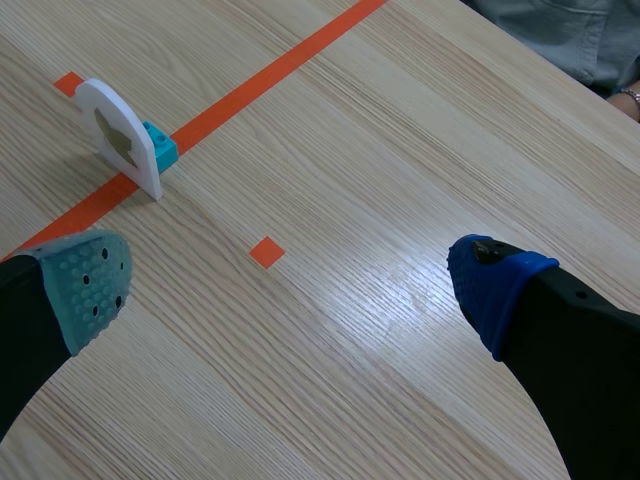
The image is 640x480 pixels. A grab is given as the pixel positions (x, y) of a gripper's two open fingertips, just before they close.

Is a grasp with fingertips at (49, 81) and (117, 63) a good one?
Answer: No

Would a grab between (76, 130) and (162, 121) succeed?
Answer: Yes

